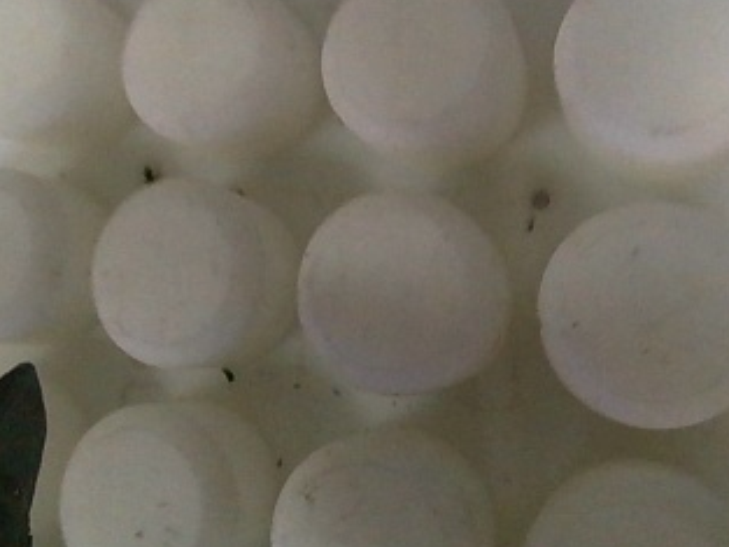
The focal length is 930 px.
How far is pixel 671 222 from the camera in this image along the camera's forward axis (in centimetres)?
11.2

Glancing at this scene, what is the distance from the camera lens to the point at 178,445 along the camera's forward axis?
127mm

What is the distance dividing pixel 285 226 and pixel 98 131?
3.6 centimetres

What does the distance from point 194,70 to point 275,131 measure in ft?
0.05

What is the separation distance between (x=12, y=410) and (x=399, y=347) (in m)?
0.05

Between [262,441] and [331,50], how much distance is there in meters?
0.06

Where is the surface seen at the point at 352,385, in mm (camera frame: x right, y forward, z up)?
(-2, 124, -14)

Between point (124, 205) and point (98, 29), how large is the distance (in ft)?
0.11

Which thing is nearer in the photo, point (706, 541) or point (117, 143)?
point (706, 541)

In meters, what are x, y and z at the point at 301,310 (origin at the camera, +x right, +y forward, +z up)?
(-0.009, 0.127, -0.005)

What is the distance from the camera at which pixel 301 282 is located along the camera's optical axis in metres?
0.13

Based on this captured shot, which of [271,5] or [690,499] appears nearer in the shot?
[690,499]

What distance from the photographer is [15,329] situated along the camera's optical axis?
14.0 centimetres

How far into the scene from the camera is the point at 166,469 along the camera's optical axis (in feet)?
0.41

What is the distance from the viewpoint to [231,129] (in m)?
0.13

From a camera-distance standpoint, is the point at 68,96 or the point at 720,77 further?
the point at 68,96

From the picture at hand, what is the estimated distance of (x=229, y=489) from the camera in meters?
0.13

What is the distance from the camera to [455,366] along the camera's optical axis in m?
0.12

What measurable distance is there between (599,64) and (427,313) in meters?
0.04

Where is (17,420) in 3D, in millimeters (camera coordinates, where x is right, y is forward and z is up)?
(-35, 94, -15)

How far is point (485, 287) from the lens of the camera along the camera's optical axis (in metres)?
0.12
